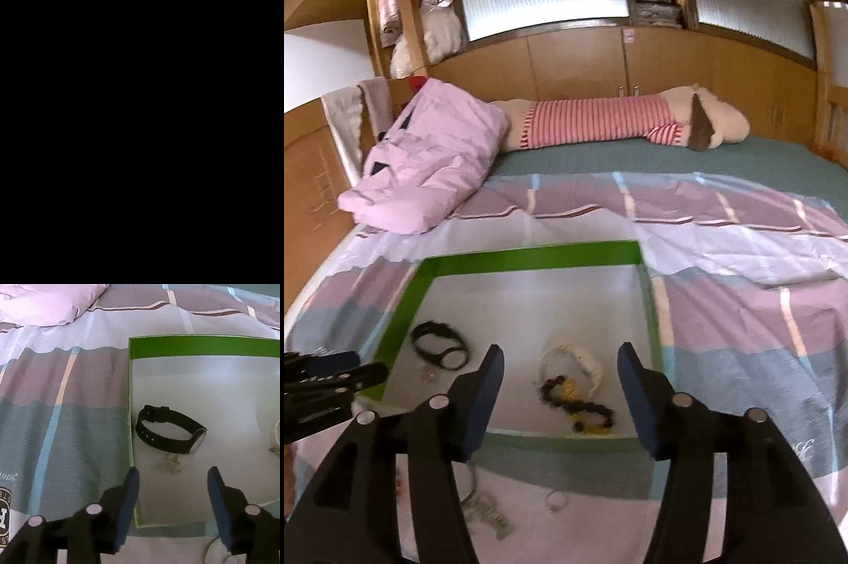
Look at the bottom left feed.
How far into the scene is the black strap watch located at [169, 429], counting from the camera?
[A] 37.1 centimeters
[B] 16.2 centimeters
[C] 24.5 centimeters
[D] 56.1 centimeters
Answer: [C]
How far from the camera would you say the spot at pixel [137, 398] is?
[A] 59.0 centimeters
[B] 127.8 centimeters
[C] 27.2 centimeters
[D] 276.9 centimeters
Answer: [C]
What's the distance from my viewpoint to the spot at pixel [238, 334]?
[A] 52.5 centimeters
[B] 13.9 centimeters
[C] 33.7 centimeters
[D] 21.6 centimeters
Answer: [C]
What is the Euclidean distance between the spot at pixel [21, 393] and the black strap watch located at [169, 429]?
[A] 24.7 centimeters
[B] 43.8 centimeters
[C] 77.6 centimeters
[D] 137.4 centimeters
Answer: [A]
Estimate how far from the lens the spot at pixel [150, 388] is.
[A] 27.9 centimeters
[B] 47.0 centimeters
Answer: [A]
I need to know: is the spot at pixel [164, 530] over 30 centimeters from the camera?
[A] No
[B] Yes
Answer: [A]
